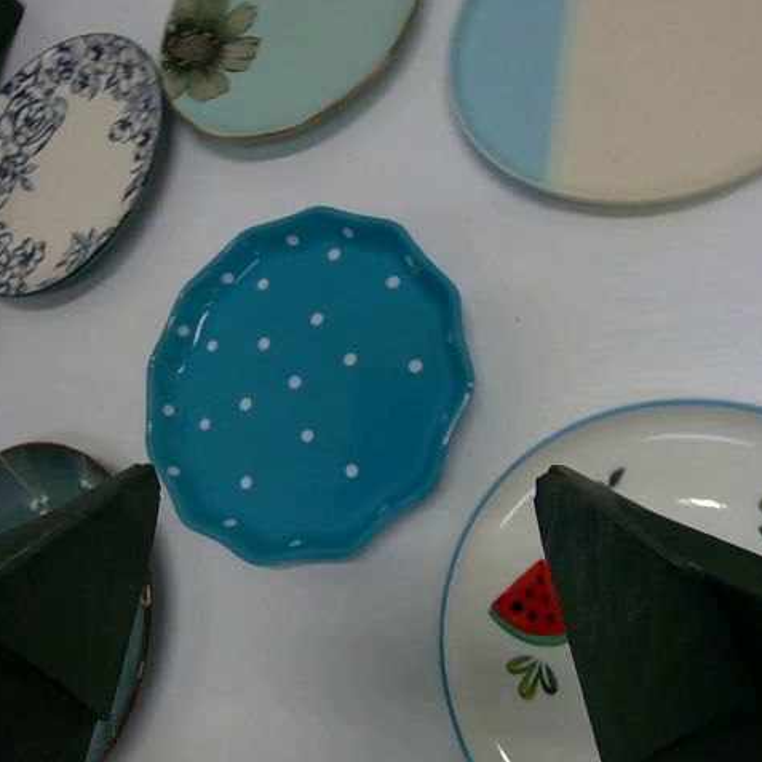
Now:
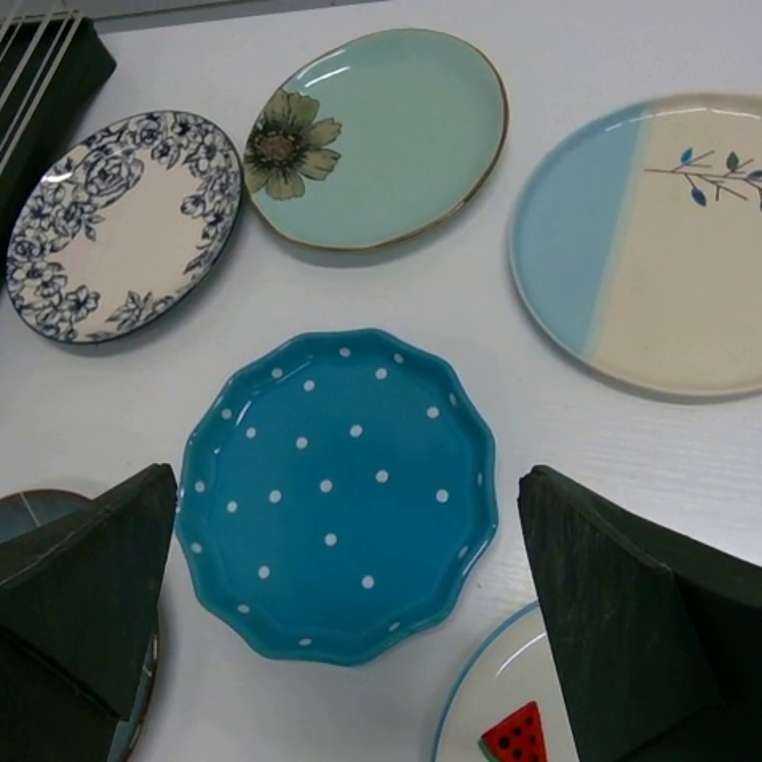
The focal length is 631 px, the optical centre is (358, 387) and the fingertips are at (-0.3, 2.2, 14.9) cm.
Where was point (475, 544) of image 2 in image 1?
[453, 408]
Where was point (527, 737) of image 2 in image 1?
[540, 597]
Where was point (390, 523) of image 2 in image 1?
[365, 405]
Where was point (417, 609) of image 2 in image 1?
[404, 486]
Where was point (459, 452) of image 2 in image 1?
[425, 317]
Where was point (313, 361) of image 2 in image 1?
[263, 257]
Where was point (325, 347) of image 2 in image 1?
[271, 239]
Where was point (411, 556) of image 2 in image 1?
[391, 435]
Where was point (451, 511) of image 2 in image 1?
[426, 380]
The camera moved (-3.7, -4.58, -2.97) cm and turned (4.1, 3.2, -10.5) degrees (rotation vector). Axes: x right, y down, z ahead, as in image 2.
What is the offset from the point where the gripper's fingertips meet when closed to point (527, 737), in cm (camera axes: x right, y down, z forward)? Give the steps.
In image 1: (540, 597)
Lens distortion: small
With the camera's turn undone = (540, 597) rotated by (-4.1, -3.2, 10.5) degrees = (461, 672)
Parallax in x = 461 − 527 = -66 px
Pixels from centre = 461 − 358 = 103 px
Depth = (focal length × move right − pixels from centre × move ahead) ÷ parallax = (631 × (-3.7) − 103 × (-2.97)) ÷ (-66) = (-2334.7 − (-305.91)) ÷ (-66) = -2028.79 ÷ (-66) = 30.7 cm
Right of the camera ≈ 8.3 cm
Down from the camera ≈ 17.3 cm
From the fingertips = (right, down, depth) − fingertips = (8.3, 17.3, 30.7) − (-0.3, 2.2, 14.9) = (8.6, 15.1, 15.8) cm
Is that point where the fingertips would close? no
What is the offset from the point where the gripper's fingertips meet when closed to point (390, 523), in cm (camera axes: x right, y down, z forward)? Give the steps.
In image 1: (365, 405)
Lens distortion: small
With the camera's turn undone = (365, 405) rotated by (-4.1, -3.2, 10.5) degrees = (322, 448)
Parallax in y = 448 − 523 = -75 px
Pixels from centre = 448 − 387 = 61 px
Depth = (focal length × move down − pixels from centre × move ahead) ÷ parallax = (631 × (-4.58) − 61 × (-2.97)) ÷ (-75) = (-2889.98 − (-181.17)) ÷ (-75) = -2708.81 ÷ (-75) = 36.1 cm
Right of the camera = (x − centre x) × depth ÷ focal length = (390 − 358) × 36.1 ÷ 631 = 1.8 cm
Down from the camera = (y − centre y) × depth ÷ focal length = (523 − 387) × 36.1 ÷ 631 = 7.8 cm
From the fingertips = (right, down, depth) − fingertips = (1.8, 7.8, 36.1) − (-0.3, 2.2, 14.9) = (2.1, 5.6, 21.2) cm
Is that point where the fingertips would close? no
